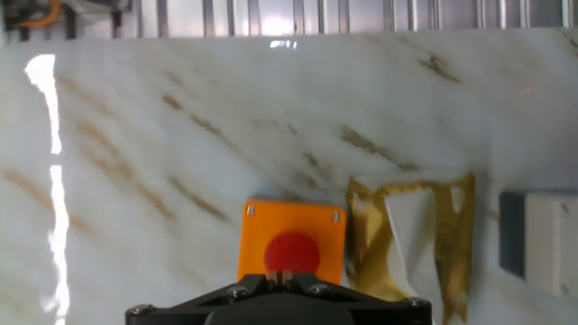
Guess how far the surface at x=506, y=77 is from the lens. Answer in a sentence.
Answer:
From the viewpoint of this photo, the surface at x=506, y=77 is 38.8 centimetres away.
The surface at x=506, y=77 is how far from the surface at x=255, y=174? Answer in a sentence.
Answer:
A string stretched from the surface at x=255, y=174 to the surface at x=506, y=77 would measure 24.0 centimetres.
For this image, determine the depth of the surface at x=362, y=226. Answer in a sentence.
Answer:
The surface at x=362, y=226 lies at roughly 36.1 centimetres from the camera.
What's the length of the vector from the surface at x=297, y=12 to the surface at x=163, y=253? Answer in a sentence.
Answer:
The distance separating the surface at x=297, y=12 and the surface at x=163, y=253 is roughly 24.4 centimetres.
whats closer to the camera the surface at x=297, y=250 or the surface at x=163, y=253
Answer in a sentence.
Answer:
The nearer to the camera, of the surface at x=297, y=250 and the surface at x=163, y=253, is the surface at x=297, y=250.
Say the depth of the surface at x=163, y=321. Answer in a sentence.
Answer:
The z-distance from the camera to the surface at x=163, y=321 is 11.1 centimetres.
